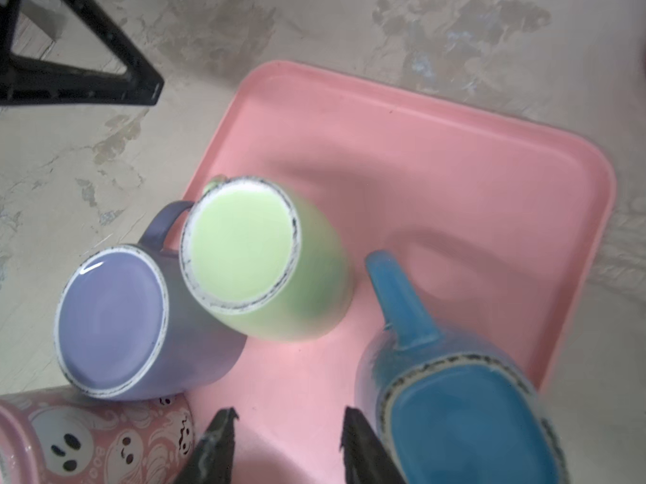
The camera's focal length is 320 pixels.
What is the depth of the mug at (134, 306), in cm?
16.6
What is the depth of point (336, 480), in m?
0.199
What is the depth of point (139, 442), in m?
0.178
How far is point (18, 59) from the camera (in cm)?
13.8
